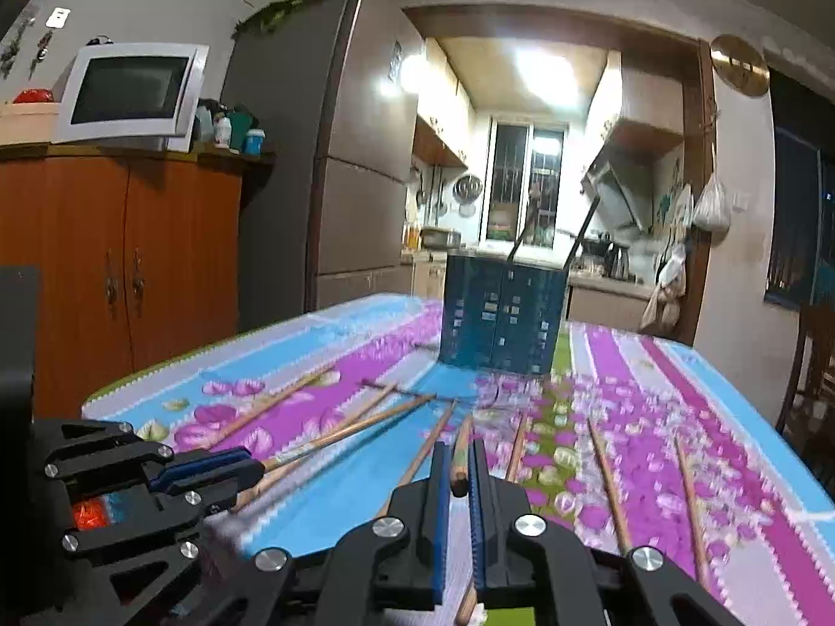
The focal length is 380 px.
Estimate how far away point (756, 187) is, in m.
1.17
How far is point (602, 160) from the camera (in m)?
2.21
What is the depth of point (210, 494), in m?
0.13
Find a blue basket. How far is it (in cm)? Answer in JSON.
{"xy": [500, 314], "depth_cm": 44.7}
